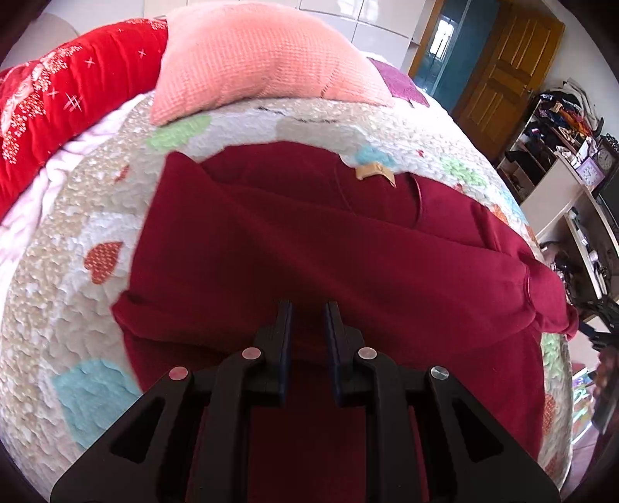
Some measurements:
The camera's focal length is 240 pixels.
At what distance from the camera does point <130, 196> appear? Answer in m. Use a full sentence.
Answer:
The range from the camera to point <130, 196> is 0.182 metres.
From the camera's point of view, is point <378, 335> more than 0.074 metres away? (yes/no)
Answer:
Yes
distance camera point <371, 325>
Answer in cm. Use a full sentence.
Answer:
Point <371, 325> has a depth from the camera of 13.2 centimetres.
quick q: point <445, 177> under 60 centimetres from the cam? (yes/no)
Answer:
Yes
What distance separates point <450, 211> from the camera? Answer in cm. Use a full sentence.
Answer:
The distance between the lens and point <450, 211> is 22.8 centimetres.
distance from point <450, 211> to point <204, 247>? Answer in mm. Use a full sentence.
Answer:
A string stretched from point <450, 211> to point <204, 247> would measure 244 millimetres.
